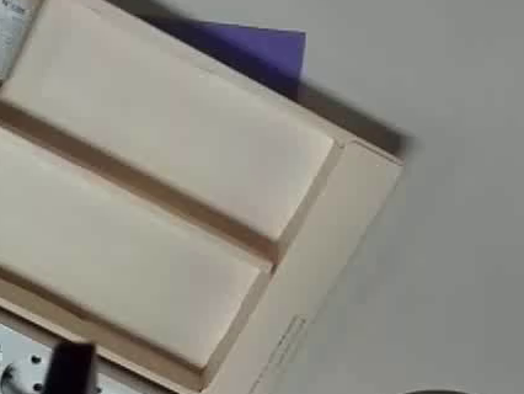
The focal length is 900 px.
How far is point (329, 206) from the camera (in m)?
0.519
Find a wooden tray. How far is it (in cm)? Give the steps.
Location: (145, 205)
Edges: (29, 318), (174, 39)
Apparent span = √((174 − 29)² + (318 − 39)²) = 314 px
Actual span ≈ 18.3 cm
Depth = focal length × actual span / apparent span = 900 × 18.3 / 314 = 52.5 cm
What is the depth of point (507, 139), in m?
0.524
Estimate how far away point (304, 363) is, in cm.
57.0
